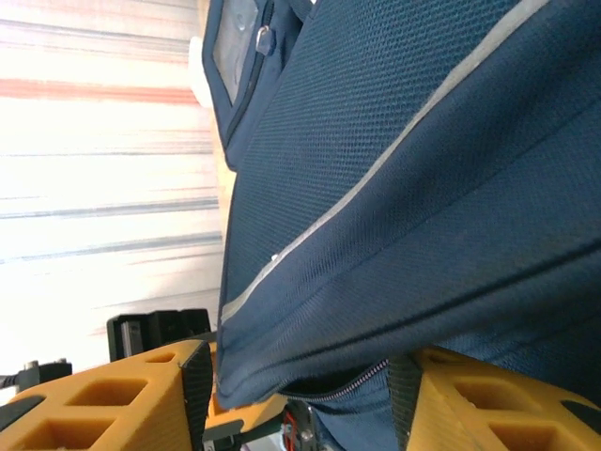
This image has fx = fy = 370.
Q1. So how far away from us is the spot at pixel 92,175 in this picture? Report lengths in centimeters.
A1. 67.7 centimeters from the camera.

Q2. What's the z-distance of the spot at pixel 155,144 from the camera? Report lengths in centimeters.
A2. It's roughly 72.8 centimeters from the lens.

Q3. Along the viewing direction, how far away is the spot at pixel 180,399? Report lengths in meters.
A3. Its depth is about 0.073 meters.

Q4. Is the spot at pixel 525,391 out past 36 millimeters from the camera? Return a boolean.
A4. true

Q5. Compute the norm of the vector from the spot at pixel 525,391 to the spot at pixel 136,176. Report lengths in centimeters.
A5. Roughly 74.4 centimeters.

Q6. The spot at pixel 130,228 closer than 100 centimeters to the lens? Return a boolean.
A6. true

